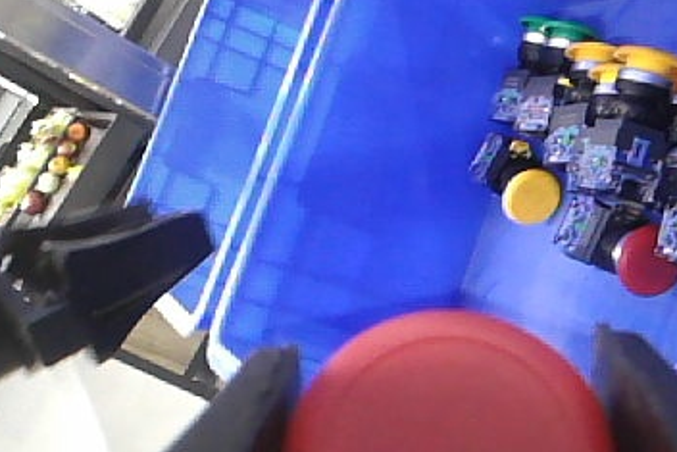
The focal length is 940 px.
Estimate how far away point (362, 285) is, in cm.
61.5
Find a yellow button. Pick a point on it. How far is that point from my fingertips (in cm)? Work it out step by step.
Where the fingertips would meet: pixel (447, 411), depth ~ 11.7 cm
Yellow button: pixel (535, 193), depth ~ 57.2 cm
Ahead = object depth - fingertip depth = 57.2 - 11.7 = 45.5 cm
Right of the fingertips ~ 5.6 cm
Down from the fingertips ~ -0.9 cm
Straight-line distance = sqrt(ahead**2 + right**2 + down**2) = sqrt(45.5**2 + 5.6**2 + (-0.9)**2) = 45.9 cm
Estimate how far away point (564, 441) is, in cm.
8.8
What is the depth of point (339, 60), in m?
0.608
